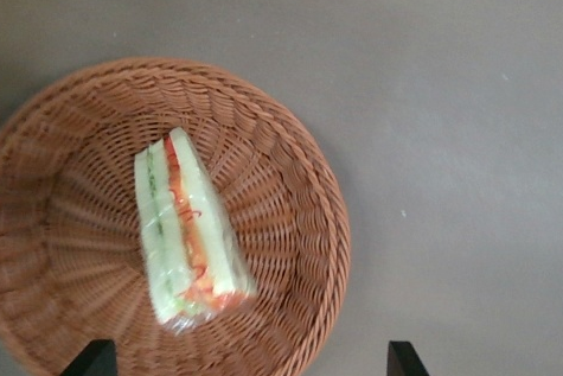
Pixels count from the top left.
The basket at (x=26, y=146) lies ahead of the gripper tips, along the gripper axis, by 19.7 centimeters.
The lateral shift required before the jaws line up with the basket at (x=26, y=146) is 18.7 centimeters to the left.
Distance from the fingertips to the sandwich at (x=189, y=230): 15.1 centimeters.
